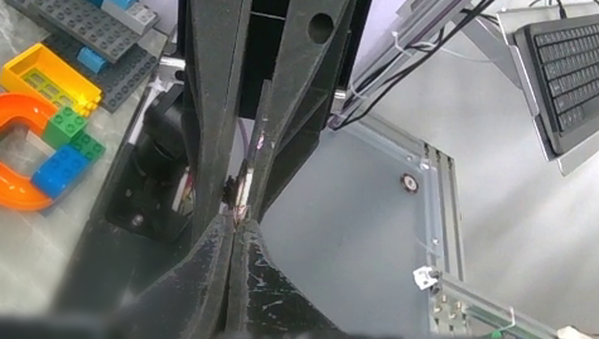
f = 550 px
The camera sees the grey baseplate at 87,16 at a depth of 69cm.
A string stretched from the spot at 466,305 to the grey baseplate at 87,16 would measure 70cm.
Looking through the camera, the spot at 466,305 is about 88cm away.
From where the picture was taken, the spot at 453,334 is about 83cm away.
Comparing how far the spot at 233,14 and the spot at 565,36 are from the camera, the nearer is the spot at 233,14.
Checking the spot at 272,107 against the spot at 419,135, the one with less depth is the spot at 272,107.
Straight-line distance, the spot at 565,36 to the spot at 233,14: 62cm.
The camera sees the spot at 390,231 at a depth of 88cm.
